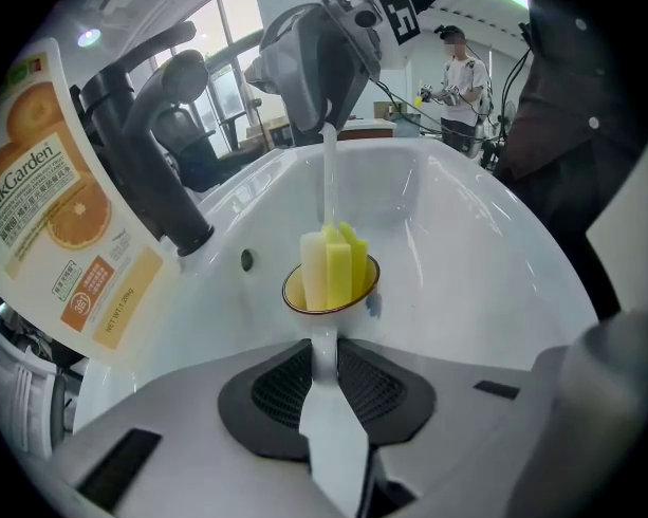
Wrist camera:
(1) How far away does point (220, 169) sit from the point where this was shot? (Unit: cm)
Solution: about 85.9 cm
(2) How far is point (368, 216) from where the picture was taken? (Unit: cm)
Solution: about 32.5 cm
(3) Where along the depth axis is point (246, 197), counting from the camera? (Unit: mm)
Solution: about 195 mm
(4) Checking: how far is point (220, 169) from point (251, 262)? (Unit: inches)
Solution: about 42.8 in
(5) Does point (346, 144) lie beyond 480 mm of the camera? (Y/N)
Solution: N
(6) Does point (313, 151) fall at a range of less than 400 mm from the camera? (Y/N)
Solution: Y
